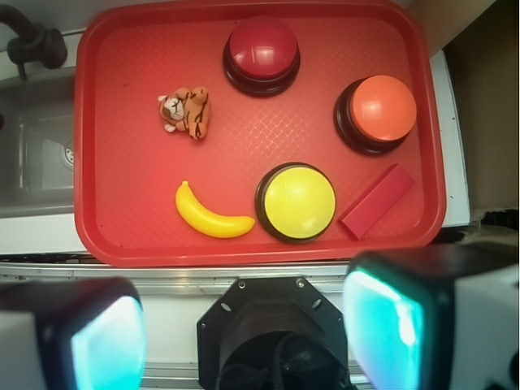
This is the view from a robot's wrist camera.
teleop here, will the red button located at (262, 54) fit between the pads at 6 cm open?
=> No.
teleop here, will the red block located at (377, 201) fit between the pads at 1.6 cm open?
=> No.
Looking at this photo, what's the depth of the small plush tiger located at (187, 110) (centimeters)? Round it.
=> 27
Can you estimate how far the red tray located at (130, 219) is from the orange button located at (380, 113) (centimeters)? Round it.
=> 28
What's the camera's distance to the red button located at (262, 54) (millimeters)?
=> 266
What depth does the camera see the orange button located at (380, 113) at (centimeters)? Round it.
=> 26
